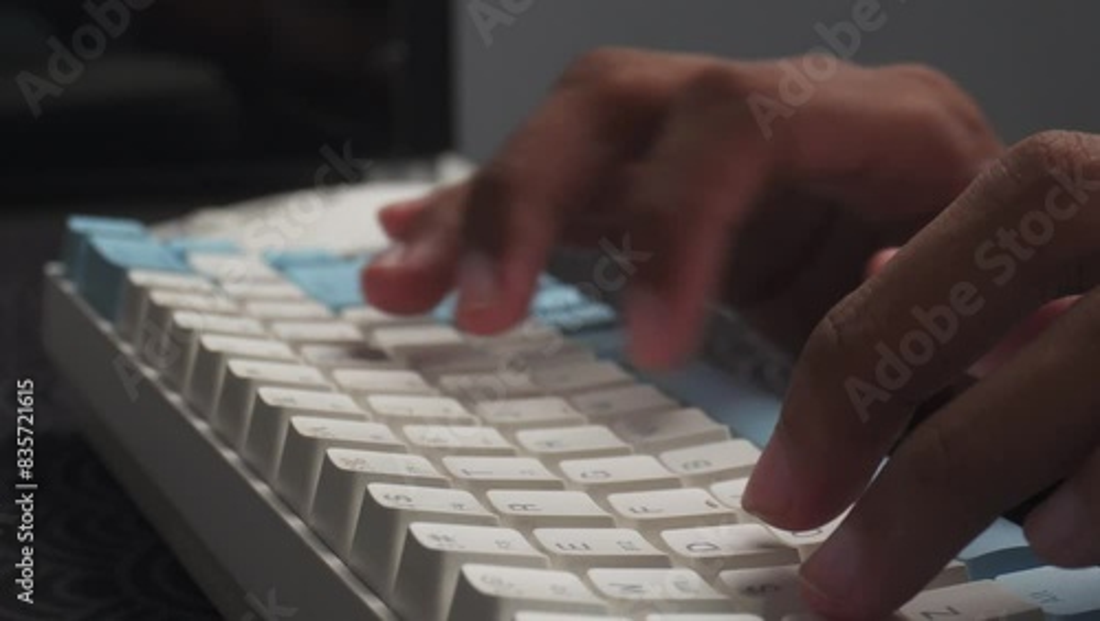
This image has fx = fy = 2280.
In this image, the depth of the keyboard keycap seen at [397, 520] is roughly 0.30 m.
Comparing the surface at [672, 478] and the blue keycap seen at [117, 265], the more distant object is the blue keycap seen at [117, 265].
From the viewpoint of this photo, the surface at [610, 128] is 0.43 m away.
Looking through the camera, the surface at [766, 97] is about 0.41 m away.
